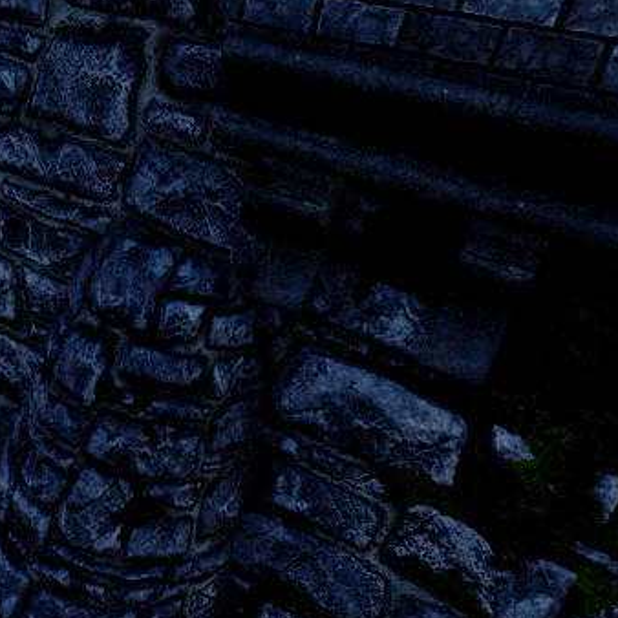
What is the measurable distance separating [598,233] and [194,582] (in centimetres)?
303

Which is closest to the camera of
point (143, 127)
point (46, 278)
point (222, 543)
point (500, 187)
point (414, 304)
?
point (500, 187)

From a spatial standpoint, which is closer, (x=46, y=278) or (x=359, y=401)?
(x=359, y=401)

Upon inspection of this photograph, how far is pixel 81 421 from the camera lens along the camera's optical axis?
3399 mm

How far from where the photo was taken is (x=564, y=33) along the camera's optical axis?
243cm

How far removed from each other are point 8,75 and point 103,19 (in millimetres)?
921

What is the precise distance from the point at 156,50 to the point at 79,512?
9.40 feet

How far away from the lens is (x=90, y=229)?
12.9 ft

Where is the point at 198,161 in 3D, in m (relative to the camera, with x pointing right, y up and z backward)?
(-0.71, 0.93, -3.56)

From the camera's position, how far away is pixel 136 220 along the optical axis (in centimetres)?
381

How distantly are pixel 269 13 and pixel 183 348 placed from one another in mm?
1863

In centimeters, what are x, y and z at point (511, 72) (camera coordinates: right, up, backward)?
(80, 98, -251)

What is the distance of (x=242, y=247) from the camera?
3622mm

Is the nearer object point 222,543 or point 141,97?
point 141,97

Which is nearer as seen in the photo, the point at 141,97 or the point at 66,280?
the point at 141,97

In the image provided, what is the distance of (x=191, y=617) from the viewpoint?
3792 millimetres

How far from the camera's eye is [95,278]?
11.6ft

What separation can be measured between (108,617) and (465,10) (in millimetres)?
3709

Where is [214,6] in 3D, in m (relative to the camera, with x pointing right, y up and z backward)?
(-0.56, 1.77, -3.28)

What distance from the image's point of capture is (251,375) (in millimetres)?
3693

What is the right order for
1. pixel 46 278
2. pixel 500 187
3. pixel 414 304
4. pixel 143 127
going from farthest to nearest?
pixel 46 278, pixel 143 127, pixel 414 304, pixel 500 187

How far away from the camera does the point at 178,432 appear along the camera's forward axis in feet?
11.3

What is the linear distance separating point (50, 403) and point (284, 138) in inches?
86.2
